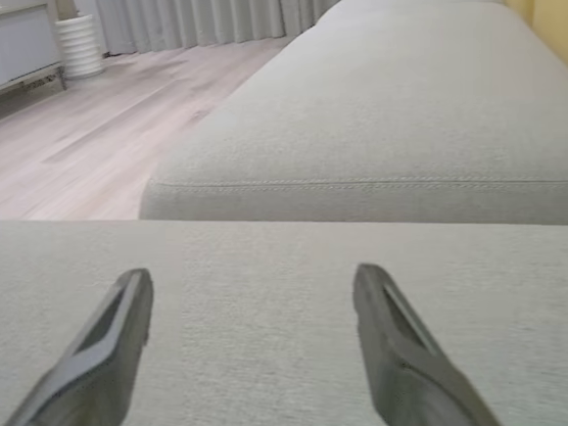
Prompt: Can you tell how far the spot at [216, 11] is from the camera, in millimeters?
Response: Around 3717 millimeters.

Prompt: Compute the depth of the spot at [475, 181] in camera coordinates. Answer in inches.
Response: About 19.5 inches from the camera.

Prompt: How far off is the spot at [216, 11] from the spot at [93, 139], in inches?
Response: 82.4 inches

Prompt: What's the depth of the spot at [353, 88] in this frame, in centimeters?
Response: 68.9 centimeters.

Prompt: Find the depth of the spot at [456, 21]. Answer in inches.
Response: The camera is 42.9 inches from the spot at [456, 21].

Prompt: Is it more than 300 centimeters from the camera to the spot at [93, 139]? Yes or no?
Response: No.

